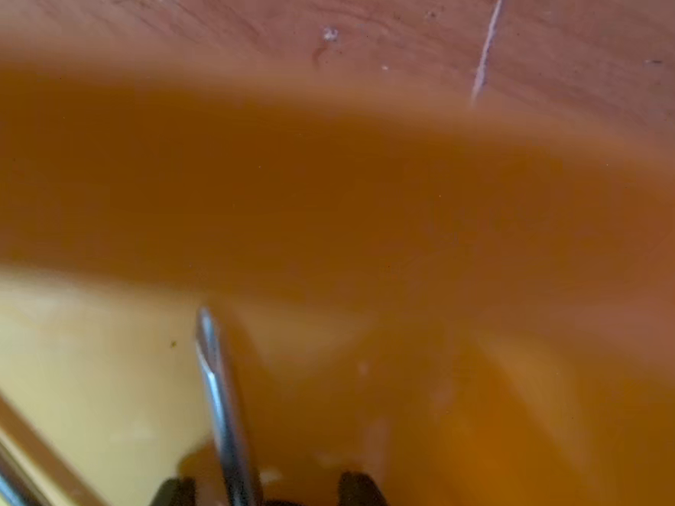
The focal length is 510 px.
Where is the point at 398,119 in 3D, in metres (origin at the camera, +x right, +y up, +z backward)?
(0.017, 0.037, -0.153)

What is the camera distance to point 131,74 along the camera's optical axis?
14.9cm

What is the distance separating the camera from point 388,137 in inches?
6.02

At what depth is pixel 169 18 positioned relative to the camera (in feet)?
0.493

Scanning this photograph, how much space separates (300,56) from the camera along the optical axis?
0.152 m

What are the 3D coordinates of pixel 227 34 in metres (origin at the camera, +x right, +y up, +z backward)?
(-0.034, 0.063, -0.151)

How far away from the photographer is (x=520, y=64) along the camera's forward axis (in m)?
0.154

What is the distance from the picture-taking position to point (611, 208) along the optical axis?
0.155 meters

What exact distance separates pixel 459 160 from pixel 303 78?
5.1 centimetres

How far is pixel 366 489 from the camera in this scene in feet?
0.303

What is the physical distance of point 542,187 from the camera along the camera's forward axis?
15.5 centimetres

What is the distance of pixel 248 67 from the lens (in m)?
0.151

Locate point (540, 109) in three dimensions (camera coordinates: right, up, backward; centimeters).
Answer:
(5.7, 3.9, -15.4)
